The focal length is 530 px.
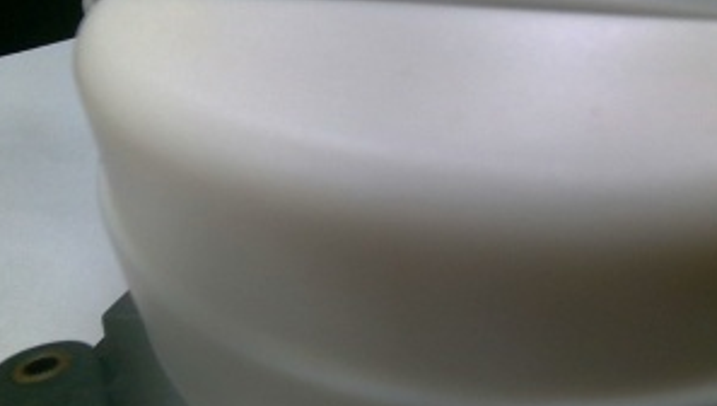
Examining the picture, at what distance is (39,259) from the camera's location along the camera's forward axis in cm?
21.7

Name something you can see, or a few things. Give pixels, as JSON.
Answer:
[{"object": "jar", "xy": [503, 218]}]

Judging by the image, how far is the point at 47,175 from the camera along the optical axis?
0.870 feet

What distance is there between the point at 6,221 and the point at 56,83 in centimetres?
14.7

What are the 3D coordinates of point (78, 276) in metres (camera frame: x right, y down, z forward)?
(-0.105, 0.028, 0.208)

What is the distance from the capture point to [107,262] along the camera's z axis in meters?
0.213

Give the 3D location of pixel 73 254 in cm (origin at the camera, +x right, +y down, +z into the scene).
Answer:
(-11.2, 2.1, 21.8)

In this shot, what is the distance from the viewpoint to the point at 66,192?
0.832 ft

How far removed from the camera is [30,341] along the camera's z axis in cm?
18.4

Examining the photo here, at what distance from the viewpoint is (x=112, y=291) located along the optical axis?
20.1 cm

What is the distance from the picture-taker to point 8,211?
0.796 ft

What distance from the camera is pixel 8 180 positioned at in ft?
0.860
